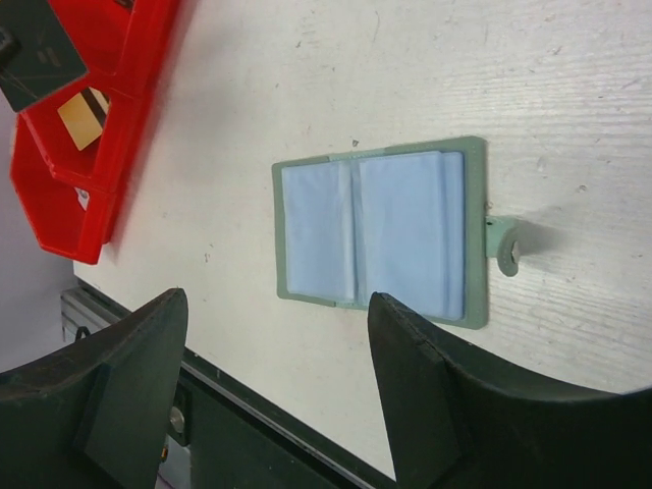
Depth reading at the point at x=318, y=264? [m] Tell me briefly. The camera sees the point at x=318, y=264 at a depth of 0.322 m.
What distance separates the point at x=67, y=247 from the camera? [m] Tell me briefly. The z-distance from the camera to the point at x=67, y=247 is 0.517 m.
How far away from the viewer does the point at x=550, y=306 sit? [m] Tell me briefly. The z-distance from the camera to the point at x=550, y=306 is 0.229 m.
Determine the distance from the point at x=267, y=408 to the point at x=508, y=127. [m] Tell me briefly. The point at x=508, y=127 lies at a distance from the point at x=267, y=408 of about 0.294 m.
